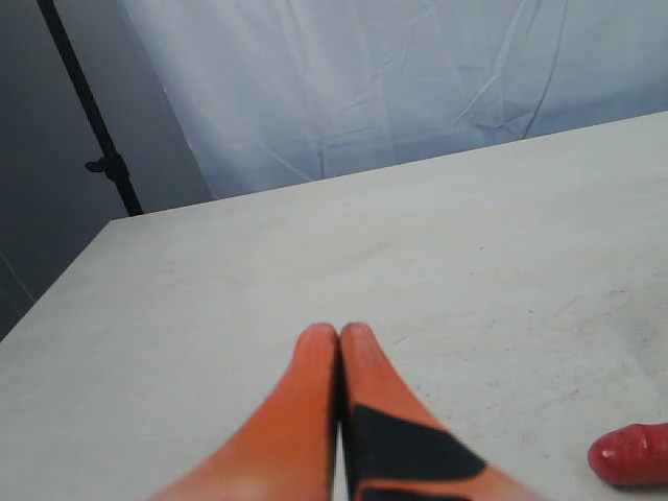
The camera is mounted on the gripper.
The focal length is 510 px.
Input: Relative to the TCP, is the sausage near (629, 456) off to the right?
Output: yes
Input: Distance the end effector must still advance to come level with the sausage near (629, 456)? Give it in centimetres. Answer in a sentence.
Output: The approach-axis offset between the TCP and the sausage near (629, 456) is 10 cm.
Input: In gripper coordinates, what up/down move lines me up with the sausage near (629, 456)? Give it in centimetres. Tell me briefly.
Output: It's 12 cm down in the gripper's frame.
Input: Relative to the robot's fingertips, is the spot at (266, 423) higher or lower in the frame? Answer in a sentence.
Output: The spot at (266, 423) is lower in the frame.
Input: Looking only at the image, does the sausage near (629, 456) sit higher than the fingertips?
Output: No.
